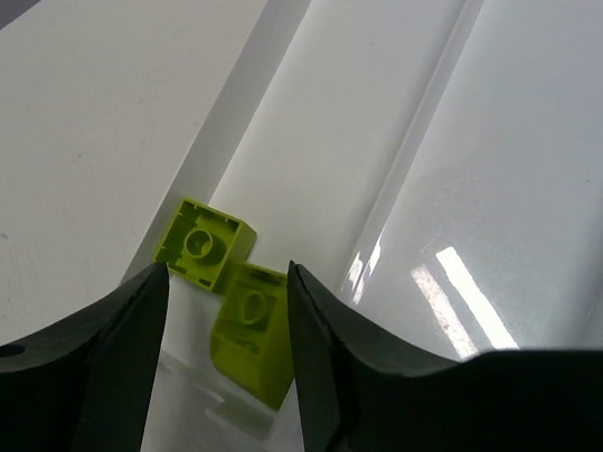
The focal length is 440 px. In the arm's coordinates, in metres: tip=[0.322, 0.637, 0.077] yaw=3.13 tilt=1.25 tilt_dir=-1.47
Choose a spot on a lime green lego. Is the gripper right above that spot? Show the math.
Lime green lego: pixel (206, 242)
Going straight down, the gripper lands at: (249, 289)
Gap right in the image ~ -0.021 m
Gap up in the image ~ 0.022 m
Image right, in the arm's axes = (cos(yaw), sin(yaw)) = (cos(3.13), sin(3.13)) = (-1.000, 0.012)
Image up, in the arm's axes = (-sin(yaw), cos(yaw)) = (-0.012, -1.000)
Move = gap right * image right + gap up * image up = -0.021 * (-1.000, 0.012) + 0.022 * (-0.012, -1.000) = (0.021, -0.022) m
Target = tip + move = (0.322, 0.637) + (0.021, -0.022) = (0.343, 0.615) m
Length of the move = sqrt(0.021**2 + (-0.022)**2) = 0.030 m
Lined up (within 0.02 m)? 0.030 >= 0.02, so no
